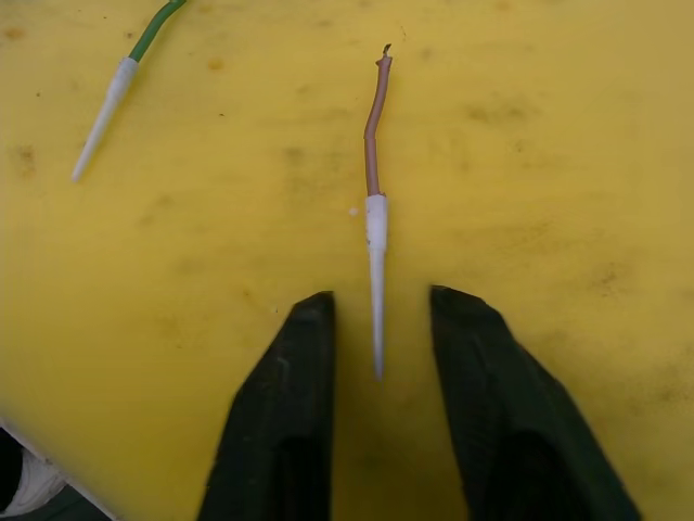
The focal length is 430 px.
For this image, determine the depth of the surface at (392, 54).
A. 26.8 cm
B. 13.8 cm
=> B.
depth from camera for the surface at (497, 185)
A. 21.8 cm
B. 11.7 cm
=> B.
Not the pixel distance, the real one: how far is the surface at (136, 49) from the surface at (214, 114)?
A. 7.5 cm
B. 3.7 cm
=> B.
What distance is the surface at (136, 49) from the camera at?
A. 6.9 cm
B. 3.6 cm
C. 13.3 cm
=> C.
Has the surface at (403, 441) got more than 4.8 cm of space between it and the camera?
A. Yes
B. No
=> A.
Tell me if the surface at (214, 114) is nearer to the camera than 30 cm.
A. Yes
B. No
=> A.
